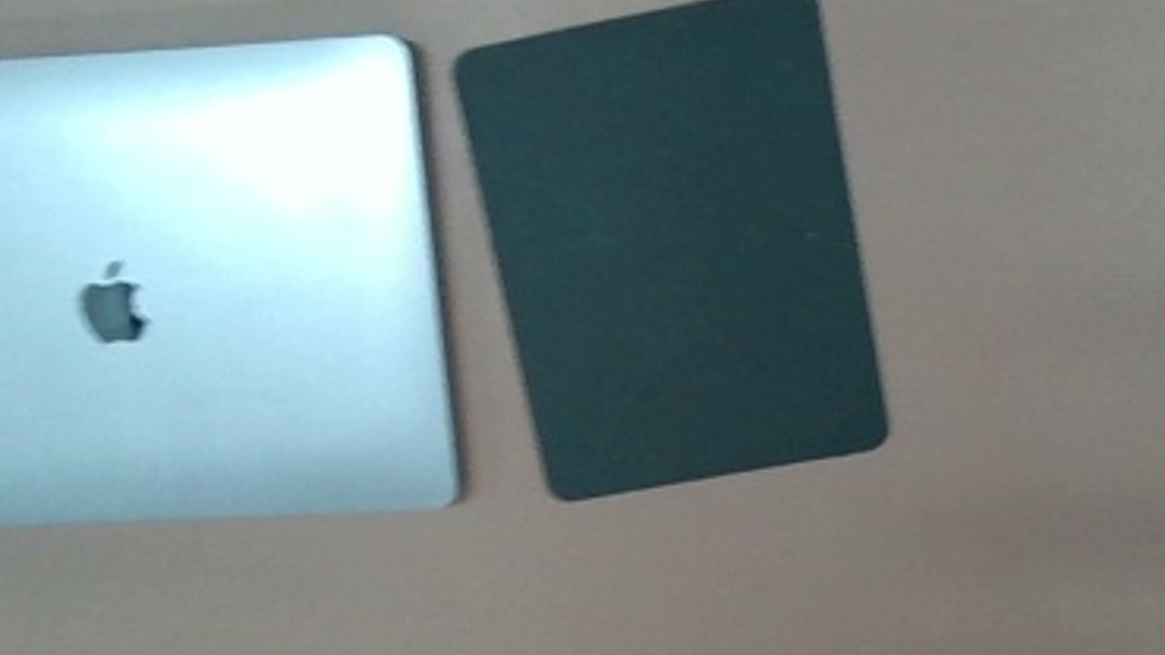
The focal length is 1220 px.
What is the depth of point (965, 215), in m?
0.542
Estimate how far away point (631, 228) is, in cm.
54.5
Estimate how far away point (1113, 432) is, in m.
0.563
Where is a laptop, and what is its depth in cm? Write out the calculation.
Pixel: (105, 288)
Edges: (88, 57), (118, 519)
Size in the image = √((118 - 88)² + (519 - 57)²) = 463 px
Actual size ≈ 21.1 cm
Depth = focal length × actual size / size in the image = 1220 × 21.1 / 463 = 55.6 cm
